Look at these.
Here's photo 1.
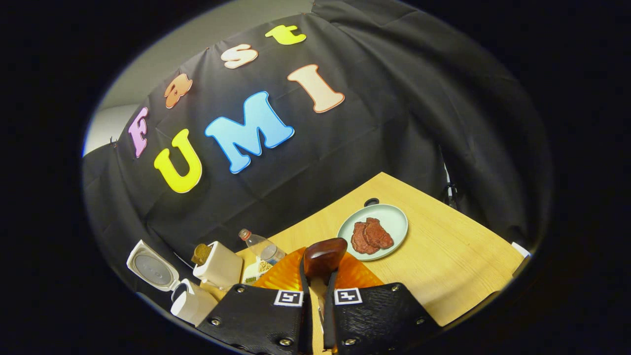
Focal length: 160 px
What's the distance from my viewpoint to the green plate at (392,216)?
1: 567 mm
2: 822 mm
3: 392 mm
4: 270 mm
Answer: 3
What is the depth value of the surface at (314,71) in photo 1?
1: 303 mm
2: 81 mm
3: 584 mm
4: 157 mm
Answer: 3
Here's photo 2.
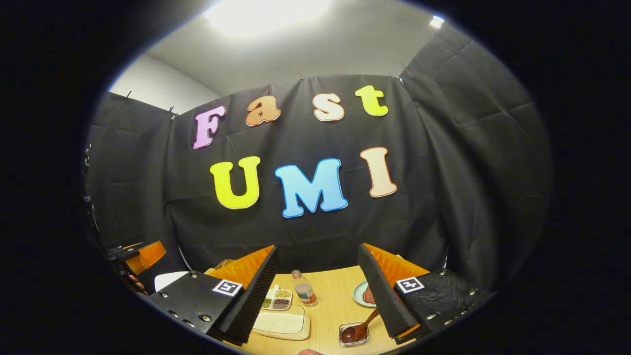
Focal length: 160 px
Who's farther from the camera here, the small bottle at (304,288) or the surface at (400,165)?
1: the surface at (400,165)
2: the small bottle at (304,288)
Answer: 1
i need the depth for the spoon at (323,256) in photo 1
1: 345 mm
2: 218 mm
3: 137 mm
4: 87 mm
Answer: 4
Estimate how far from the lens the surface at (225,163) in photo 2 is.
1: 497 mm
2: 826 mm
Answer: 2
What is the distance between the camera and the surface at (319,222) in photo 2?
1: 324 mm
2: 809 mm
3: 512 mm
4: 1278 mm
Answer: 2
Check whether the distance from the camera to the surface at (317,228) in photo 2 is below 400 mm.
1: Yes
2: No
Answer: 2
